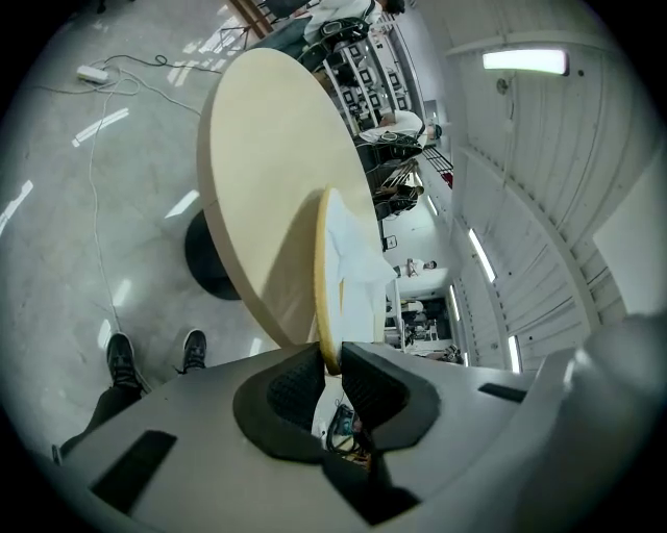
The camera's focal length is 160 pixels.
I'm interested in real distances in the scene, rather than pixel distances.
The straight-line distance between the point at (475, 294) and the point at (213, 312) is 587 centimetres.
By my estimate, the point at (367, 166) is 140 centimetres from the camera.
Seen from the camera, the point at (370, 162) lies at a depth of 138 centimetres.
